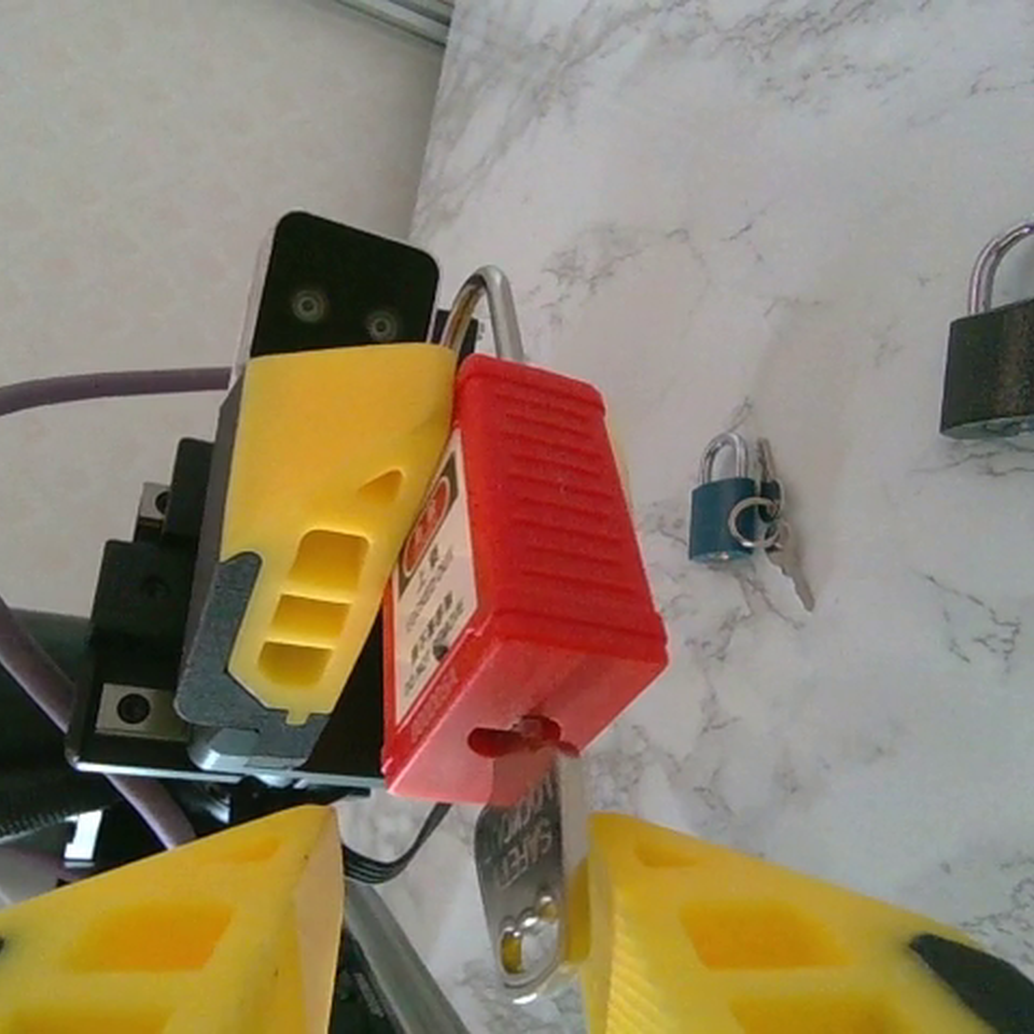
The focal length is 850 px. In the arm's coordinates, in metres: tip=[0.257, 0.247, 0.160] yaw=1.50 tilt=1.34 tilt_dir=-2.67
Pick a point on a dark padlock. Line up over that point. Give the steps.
Dark padlock: pixel (1024, 360)
Spot straight below the gripper: (475, 853)
Offset right in the image ≈ 0.014 m
Offset up in the image ≈ 0.108 m
Image right, in the arm's axes = (cos(yaw), sin(yaw)) = (cos(1.50), sin(1.50)) = (0.071, 0.997)
Image up, in the arm's axes = (-sin(yaw), cos(yaw)) = (-0.997, 0.071)
Move = offset right × image right + offset up × image up = 0.014 × (0.071, 0.997) + 0.108 × (-0.997, 0.071) = (-0.107, 0.022) m
Goal = tip + move = (0.257, 0.247) + (-0.107, 0.022) = (0.150, 0.269) m
Length of the move = √((-0.107)² + 0.022²) = 0.109 m
Lined up to begin with (within 0.02 m)? 0.109 ≥ 0.02, so no
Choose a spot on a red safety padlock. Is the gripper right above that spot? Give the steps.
Red safety padlock: pixel (526, 636)
Spot straight below the gripper: (475, 853)
Offset right in the image ≈ 0.022 m
Offset up in the image ≈ 0.016 m
Image right, in the arm's axes = (cos(yaw), sin(yaw)) = (cos(1.50), sin(1.50)) = (0.071, 0.997)
Image up, in the arm's axes = (-sin(yaw), cos(yaw)) = (-0.997, 0.071)
Move = offset right × image right + offset up × image up = 0.022 × (0.071, 0.997) + 0.016 × (-0.997, 0.071) = (-0.014, 0.023) m
Goal = tip + move = (0.257, 0.247) + (-0.014, 0.023) = (0.243, 0.270) m
Length of the move = √((-0.014)² + 0.023²) = 0.027 m
Lined up (within 0.02 m)? 0.027 ≥ 0.02, so no
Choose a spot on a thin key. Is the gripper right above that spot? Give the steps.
Thin key: pixel (785, 554)
Spot straight below the gripper: (475, 853)
Offset right in the image ≈ -0.073 m, after correcting for the viewing angle (in raw pixels, the point is right of the landing spot)
Offset up in the image ≈ 0.108 m
Image right, in the arm's axes = (cos(yaw), sin(yaw)) = (cos(1.50), sin(1.50)) = (0.071, 0.997)
Image up, in the arm's axes = (-sin(yaw), cos(yaw)) = (-0.997, 0.071)
Move = offset right × image right + offset up × image up = -0.073 × (0.071, 0.997) + 0.108 × (-0.997, 0.071) = (-0.113, -0.065) m
Goal = tip + move = (0.257, 0.247) + (-0.113, -0.065) = (0.144, 0.182) m
Length of the move = √((-0.113)² + (-0.065)²) = 0.130 m
Lined up (within 0.02 m)? 0.130 ≥ 0.02, so no
